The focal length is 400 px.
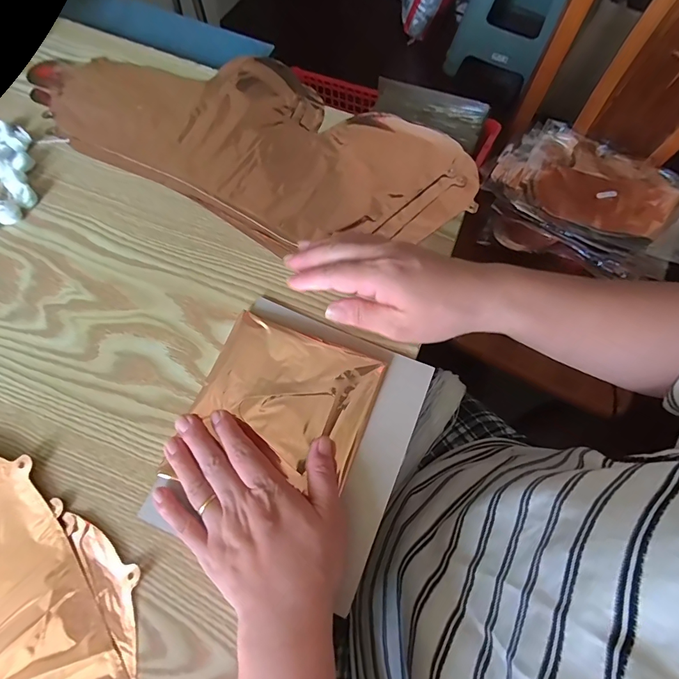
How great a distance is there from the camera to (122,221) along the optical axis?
385mm

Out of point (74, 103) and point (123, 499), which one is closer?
point (123, 499)

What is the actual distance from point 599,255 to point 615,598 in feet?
2.090

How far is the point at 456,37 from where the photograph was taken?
1633 mm

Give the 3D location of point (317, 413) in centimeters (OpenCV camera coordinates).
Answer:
(-1.8, 5.9, 32.2)

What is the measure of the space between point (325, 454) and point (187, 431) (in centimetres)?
10.6

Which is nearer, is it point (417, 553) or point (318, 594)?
point (318, 594)

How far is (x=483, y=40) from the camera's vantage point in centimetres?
154.1

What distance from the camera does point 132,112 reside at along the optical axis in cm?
43.0

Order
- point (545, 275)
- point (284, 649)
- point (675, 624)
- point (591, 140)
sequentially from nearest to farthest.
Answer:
point (675, 624)
point (284, 649)
point (545, 275)
point (591, 140)

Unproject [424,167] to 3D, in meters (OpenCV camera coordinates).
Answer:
(0.089, -0.179, 0.419)

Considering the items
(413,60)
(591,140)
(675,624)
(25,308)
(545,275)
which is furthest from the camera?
(413,60)

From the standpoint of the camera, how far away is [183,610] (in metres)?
0.274

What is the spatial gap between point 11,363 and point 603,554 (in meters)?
0.433

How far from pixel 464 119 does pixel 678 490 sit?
0.721 m

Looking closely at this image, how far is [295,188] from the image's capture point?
418 mm

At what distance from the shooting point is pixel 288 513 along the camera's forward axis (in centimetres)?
26.5

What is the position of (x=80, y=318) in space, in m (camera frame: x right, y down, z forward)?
(-0.224, -0.018, 0.348)

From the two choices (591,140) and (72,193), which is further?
(591,140)

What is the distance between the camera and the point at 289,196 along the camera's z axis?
41.4cm

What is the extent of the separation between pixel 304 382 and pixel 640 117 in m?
0.848

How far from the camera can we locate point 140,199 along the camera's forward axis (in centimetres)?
39.5

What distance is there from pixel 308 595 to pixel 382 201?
342 mm
